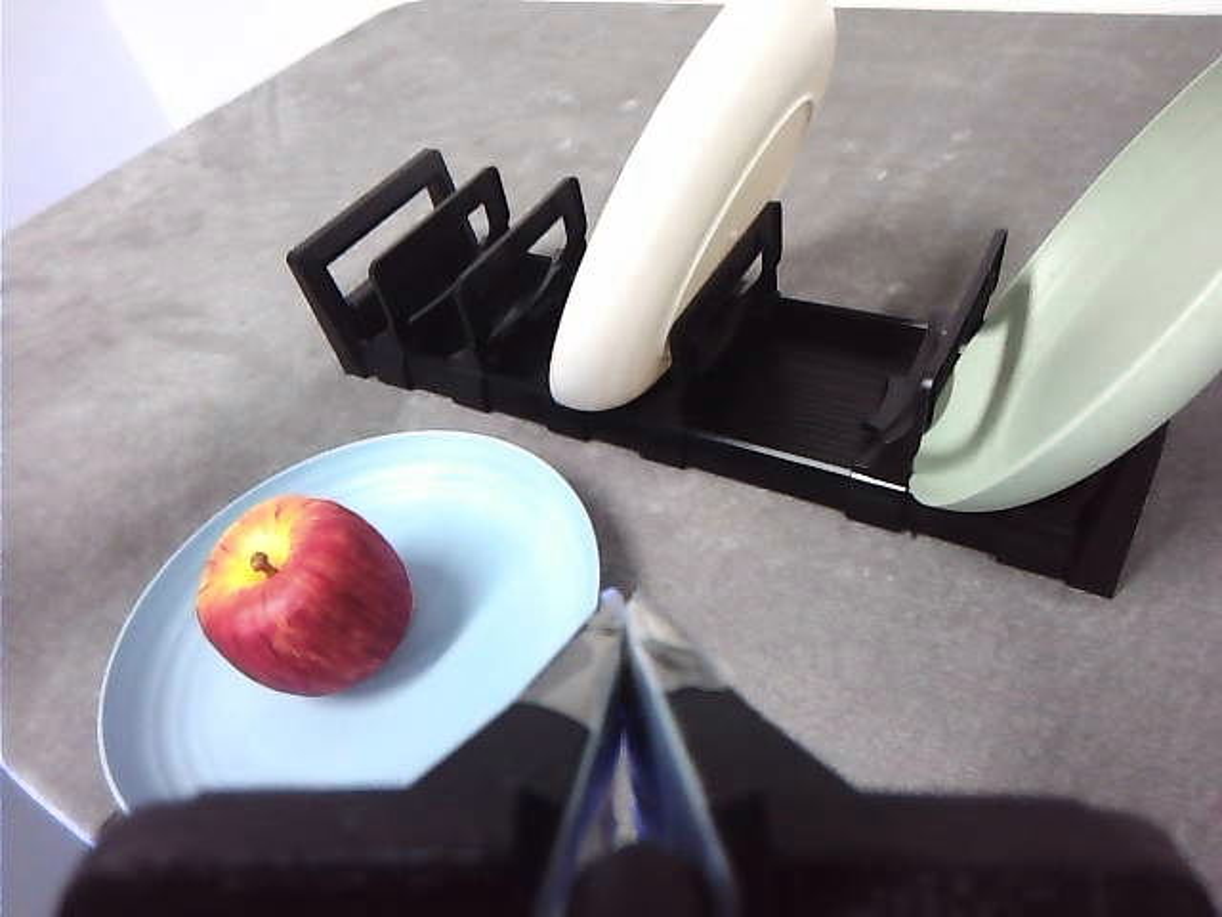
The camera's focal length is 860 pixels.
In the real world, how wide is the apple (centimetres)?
7.6 cm
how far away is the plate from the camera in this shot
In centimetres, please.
37.5 cm
